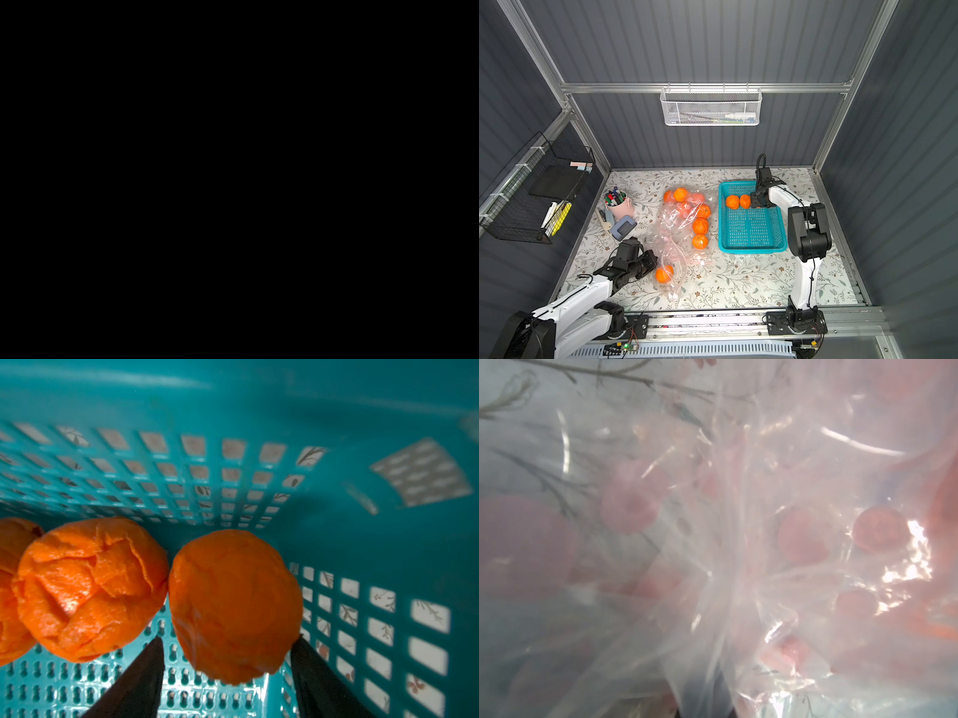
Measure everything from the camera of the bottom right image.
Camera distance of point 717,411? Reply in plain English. From where the picture was taken, point 717,411 is about 97 mm away.
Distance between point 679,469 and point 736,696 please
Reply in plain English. Between point 679,469 and point 736,696, the distance is 108 mm.
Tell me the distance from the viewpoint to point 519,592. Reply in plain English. Point 519,592 appears at a camera distance of 64 mm.
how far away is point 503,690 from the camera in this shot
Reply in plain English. The depth of point 503,690 is 63 mm.
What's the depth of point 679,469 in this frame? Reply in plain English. Point 679,469 has a depth from the camera of 90 mm.
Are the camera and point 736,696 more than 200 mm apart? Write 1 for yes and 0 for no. 0
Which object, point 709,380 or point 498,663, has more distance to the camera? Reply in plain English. From the camera's viewpoint, the farther of point 709,380 and point 498,663 is point 709,380.
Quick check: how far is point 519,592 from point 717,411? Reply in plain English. The vector from point 519,592 to point 717,411 has a length of 94 mm.
